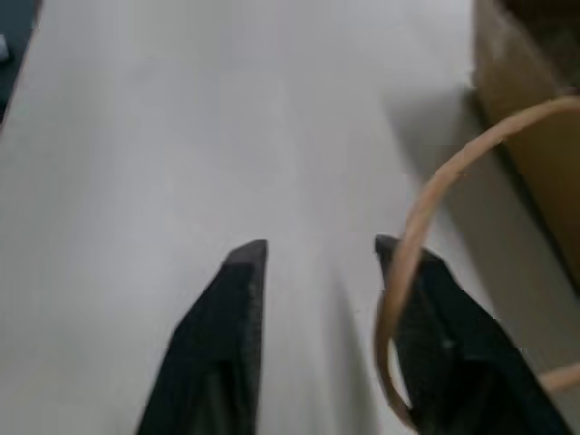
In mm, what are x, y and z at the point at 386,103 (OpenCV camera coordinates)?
(56, -63, 195)

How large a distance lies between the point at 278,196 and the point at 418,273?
0.09m

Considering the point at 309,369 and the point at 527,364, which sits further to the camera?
the point at 309,369

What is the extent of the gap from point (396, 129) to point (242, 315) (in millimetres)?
154

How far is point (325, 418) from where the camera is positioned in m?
0.12

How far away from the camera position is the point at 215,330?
64 mm

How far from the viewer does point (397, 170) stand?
175mm

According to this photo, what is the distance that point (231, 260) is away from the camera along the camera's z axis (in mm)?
80

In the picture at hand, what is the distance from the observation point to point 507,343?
6.2cm

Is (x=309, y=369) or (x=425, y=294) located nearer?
(x=425, y=294)

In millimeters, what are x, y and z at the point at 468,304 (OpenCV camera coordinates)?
(34, 16, 65)

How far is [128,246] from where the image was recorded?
0.443 ft

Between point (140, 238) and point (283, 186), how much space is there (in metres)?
0.06

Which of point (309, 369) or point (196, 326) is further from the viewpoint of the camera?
point (309, 369)

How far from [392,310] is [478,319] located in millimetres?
15

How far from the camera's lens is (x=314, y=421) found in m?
0.11

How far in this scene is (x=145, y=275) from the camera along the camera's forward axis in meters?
0.13

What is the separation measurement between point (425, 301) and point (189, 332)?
43 millimetres

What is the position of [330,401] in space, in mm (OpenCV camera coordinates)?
(15, 61, 118)

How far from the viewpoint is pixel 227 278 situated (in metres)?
0.07
